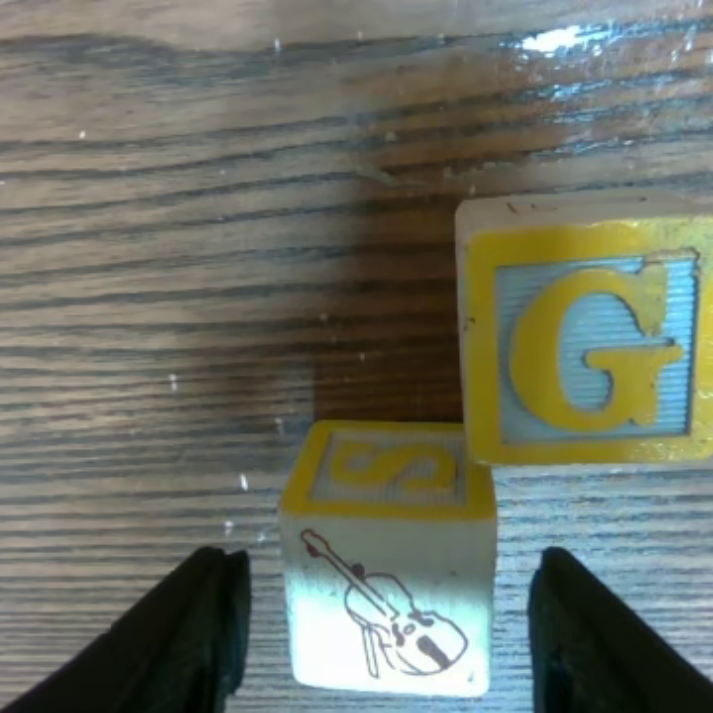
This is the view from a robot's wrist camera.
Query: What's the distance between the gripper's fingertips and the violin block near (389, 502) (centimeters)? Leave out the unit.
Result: 1.6
